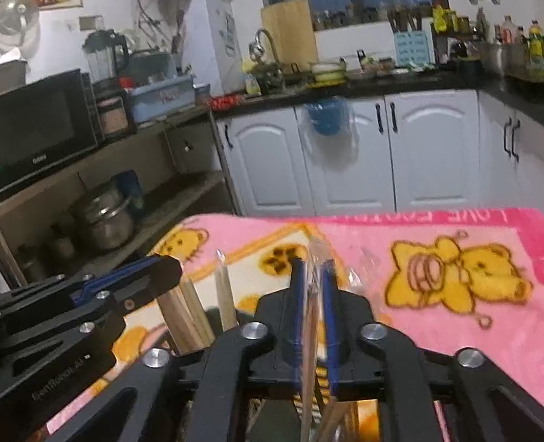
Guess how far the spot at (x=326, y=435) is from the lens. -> I'd say 15.9 centimetres.
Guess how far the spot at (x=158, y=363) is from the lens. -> I'd say 7.1 centimetres.
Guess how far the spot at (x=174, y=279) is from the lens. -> I'd say 16.5 centimetres.
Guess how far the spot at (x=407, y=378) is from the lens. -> I'd say 6.2 centimetres.
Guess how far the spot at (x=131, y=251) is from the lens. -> I'd say 105.9 centimetres.
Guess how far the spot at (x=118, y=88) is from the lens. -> I'd say 101.7 centimetres.
